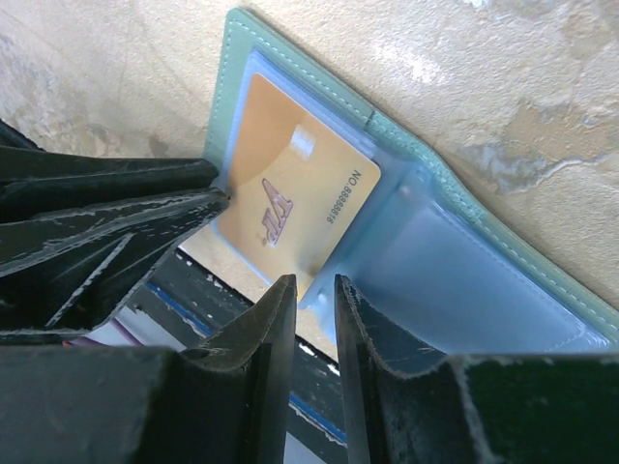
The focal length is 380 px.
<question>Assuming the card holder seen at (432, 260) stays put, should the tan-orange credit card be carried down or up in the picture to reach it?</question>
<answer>down</answer>
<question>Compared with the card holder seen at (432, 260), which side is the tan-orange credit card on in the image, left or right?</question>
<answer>left</answer>
